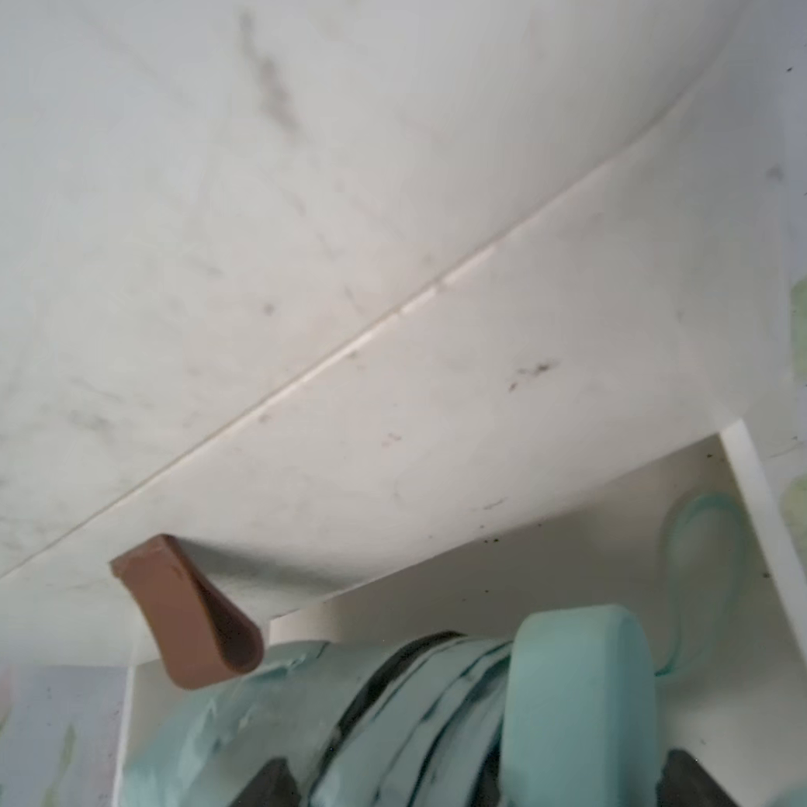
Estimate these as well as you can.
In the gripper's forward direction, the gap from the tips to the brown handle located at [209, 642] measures 2.3cm.
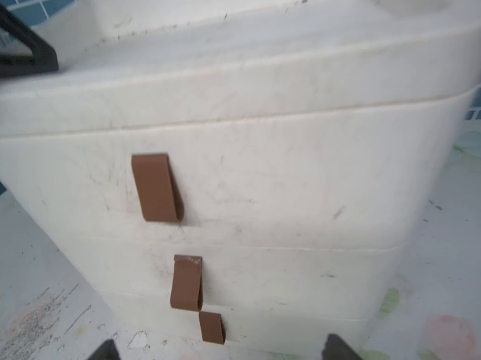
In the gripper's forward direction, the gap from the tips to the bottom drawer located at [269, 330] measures 9.3cm.
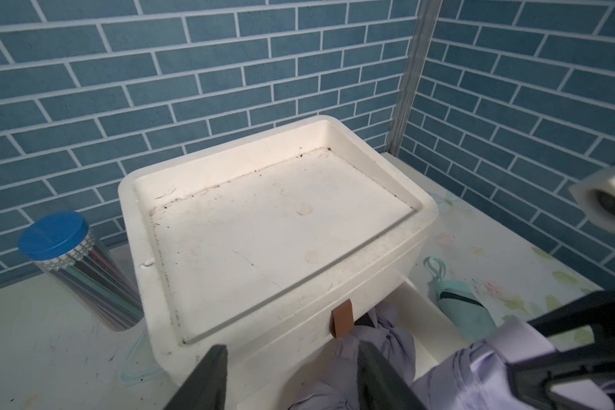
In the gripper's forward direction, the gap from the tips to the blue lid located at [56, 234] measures 19.3cm.
